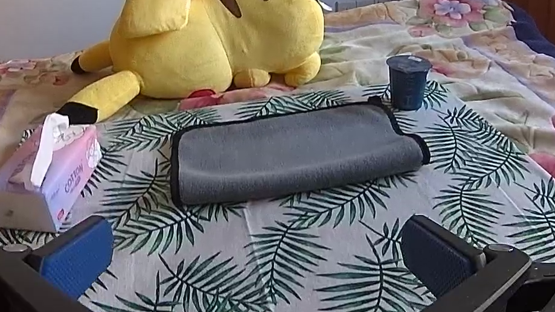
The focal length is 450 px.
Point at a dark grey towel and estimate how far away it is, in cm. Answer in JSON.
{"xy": [341, 145], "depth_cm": 55.0}
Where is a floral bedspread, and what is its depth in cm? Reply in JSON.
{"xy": [549, 110], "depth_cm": 64.2}
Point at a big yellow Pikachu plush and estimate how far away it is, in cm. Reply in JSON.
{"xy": [190, 28], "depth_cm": 74.0}
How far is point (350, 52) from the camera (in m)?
0.913
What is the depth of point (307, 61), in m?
0.817
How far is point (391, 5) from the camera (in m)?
1.104
